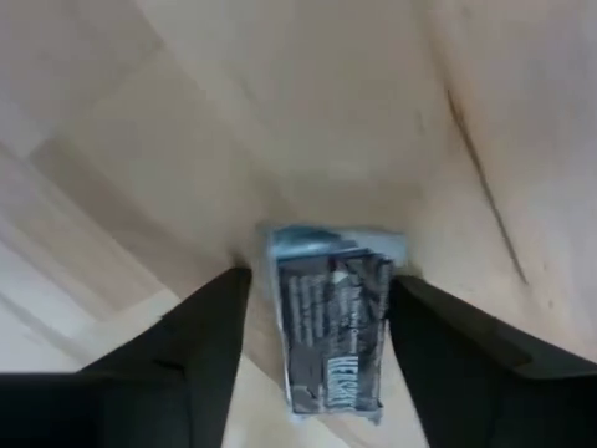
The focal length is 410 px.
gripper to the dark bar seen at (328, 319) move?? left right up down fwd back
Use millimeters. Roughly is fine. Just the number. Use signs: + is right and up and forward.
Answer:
[1, -4, -7]
